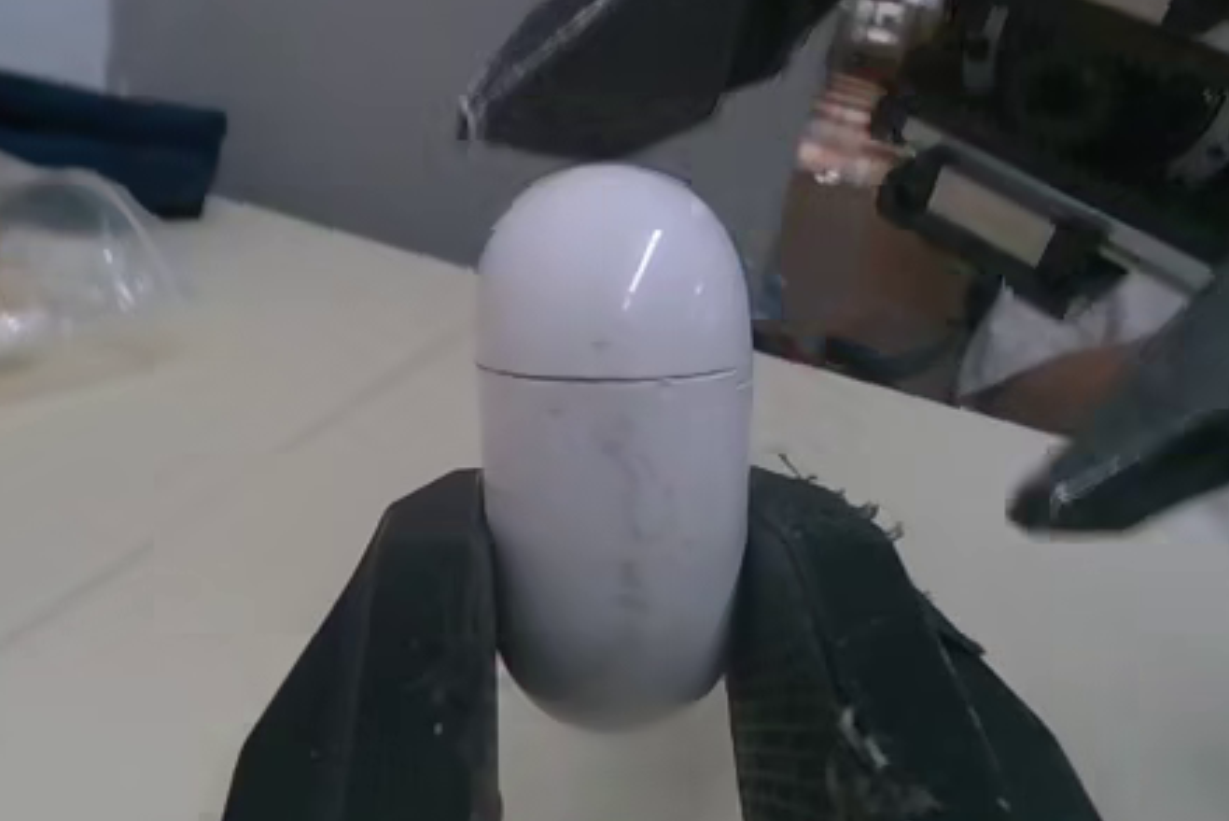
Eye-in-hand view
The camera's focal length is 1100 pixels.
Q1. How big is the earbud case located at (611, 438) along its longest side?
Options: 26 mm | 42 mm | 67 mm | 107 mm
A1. 42 mm

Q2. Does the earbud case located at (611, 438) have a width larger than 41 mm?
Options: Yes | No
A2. No

